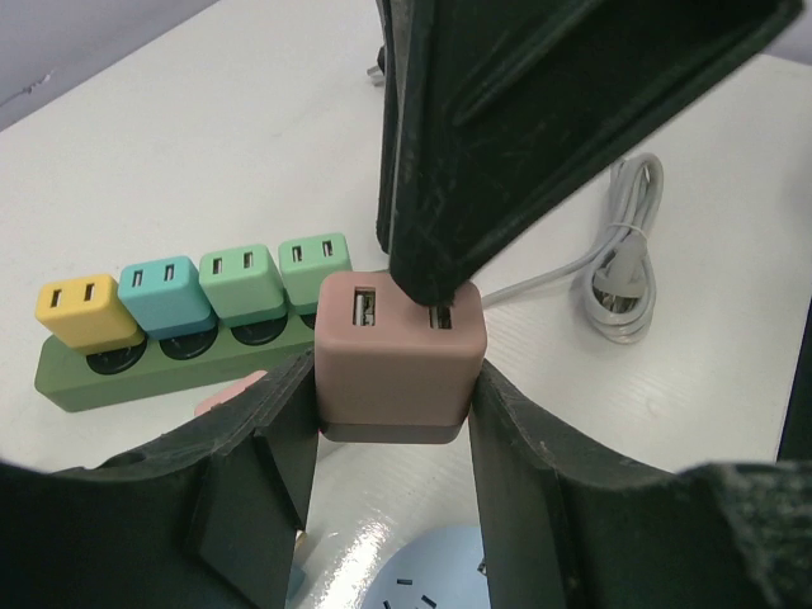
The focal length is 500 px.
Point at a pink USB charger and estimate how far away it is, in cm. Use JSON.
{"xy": [399, 362], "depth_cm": 11.4}
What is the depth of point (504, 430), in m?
0.089
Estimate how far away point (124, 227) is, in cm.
40.5
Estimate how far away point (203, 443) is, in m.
0.081
